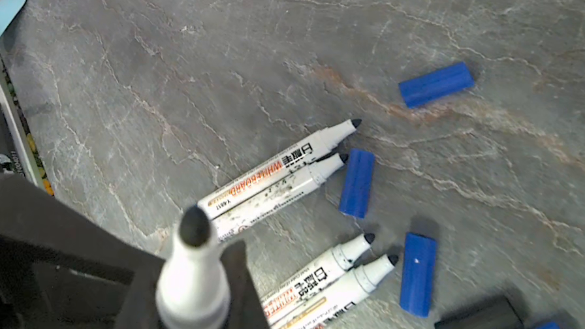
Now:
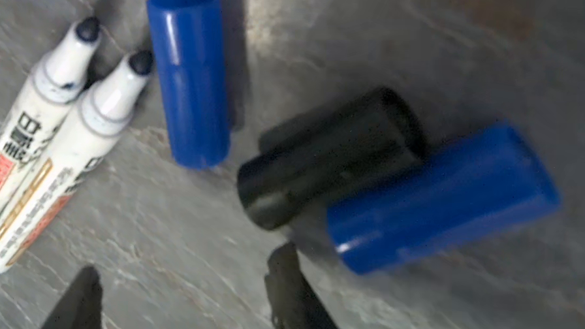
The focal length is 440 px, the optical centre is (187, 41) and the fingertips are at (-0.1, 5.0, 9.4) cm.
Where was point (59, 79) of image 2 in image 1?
[348, 256]
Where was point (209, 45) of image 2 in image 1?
[427, 265]
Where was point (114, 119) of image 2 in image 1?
[373, 283]
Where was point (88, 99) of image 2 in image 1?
[361, 269]
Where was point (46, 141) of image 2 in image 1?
[325, 287]
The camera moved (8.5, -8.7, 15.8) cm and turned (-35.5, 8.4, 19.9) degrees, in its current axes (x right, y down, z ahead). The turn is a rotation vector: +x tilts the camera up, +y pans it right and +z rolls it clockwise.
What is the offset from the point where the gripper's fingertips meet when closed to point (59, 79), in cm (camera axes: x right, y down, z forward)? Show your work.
Match in image 1: (348, 256)
Lens distortion: small
With the camera's turn undone = (348, 256) rotated by (35.5, -8.4, -19.9) degrees = (282, -80)
Shift in x = 282 − 59 = 223 px
Pixels from centre = 282 − 187 = 95 px
Depth = (focal length × move right − pixels from centre × move ahead) / shift = (440 × 8.5 − 95 × 15.8) / 223 = (3740 − 1501) / 223 = 2239 / 223 = 10.0 cm
Right of the camera = (x − centre x) × depth / focal length = (59 − 187) × 10.0 / 440 = -2.9 cm
Down from the camera = (y − centre y) × depth / focal length = (79 − 41) × 10.0 / 440 = 0.9 cm
Offset = (right, down, depth) − fingertips = (-2.9, 0.9, 10.0) − (-0.1, 5.0, 9.4) = (-2.8, -4.1, 0.6) cm
Between the fingers? no
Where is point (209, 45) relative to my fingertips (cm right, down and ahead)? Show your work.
Match in image 1: (427, 265)
Lens distortion: small, but non-square pixels can throw off triangulation
Depth ≈ 8.2 cm
Right of the camera = (x − centre x) × depth / focal length = (209 − 187) × 8.2 / 440 = 0.4 cm
Down from the camera = (y − centre y) × depth / focal length = (45 − 41) × 8.2 / 440 = 0.1 cm
Offset = (right, down, depth) − fingertips = (0.4, 0.1, 8.2) − (-0.1, 5.0, 9.4) = (0.5, -4.9, -1.2) cm
Between the fingers? no
